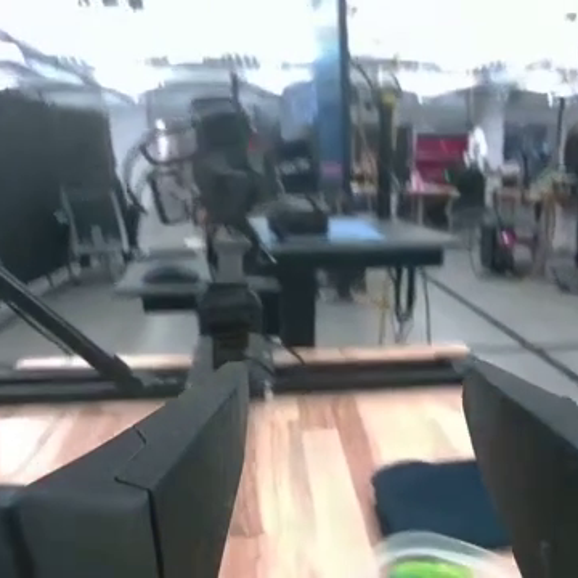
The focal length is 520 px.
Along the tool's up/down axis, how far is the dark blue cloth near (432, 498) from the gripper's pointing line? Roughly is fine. 297 millimetres down.
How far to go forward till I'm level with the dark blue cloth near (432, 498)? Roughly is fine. 294 millimetres.
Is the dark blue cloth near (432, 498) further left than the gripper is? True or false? False.
